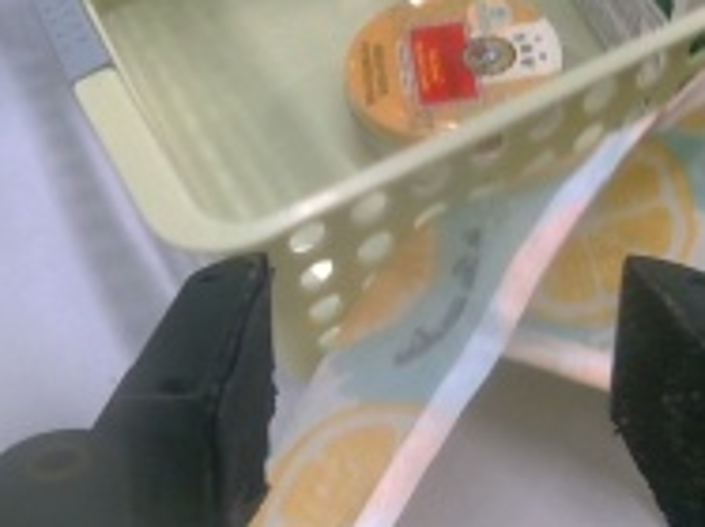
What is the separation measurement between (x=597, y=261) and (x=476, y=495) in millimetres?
66

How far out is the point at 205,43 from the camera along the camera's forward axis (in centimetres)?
31.6

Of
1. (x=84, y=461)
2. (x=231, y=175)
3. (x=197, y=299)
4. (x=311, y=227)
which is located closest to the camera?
(x=84, y=461)

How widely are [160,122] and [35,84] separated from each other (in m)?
0.061

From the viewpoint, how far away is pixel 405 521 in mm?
206

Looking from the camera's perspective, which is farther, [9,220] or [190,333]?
[9,220]

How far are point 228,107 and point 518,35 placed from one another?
0.343ft

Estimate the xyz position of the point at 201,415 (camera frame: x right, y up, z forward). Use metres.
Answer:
(-0.013, -0.013, 0.072)

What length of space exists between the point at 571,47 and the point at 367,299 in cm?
14.7

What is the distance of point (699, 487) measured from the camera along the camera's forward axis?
3.23 inches

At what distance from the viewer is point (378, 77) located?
26.0 cm

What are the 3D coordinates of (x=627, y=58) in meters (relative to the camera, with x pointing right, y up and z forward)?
(0.059, 0.044, 0.173)

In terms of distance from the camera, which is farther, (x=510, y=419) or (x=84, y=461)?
(x=510, y=419)

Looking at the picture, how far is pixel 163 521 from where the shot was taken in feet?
0.242

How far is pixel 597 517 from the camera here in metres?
0.199

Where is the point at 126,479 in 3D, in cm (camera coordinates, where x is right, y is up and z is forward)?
(-1.8, -1.8, 6.7)

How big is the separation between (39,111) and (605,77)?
220mm

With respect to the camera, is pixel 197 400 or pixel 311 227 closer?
pixel 197 400

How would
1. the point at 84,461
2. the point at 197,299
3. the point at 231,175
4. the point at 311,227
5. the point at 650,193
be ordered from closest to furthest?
the point at 84,461, the point at 197,299, the point at 311,227, the point at 650,193, the point at 231,175

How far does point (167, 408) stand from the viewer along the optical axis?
0.236ft

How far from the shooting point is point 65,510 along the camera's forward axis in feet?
0.205

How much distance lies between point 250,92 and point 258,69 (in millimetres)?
12

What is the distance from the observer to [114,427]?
72mm
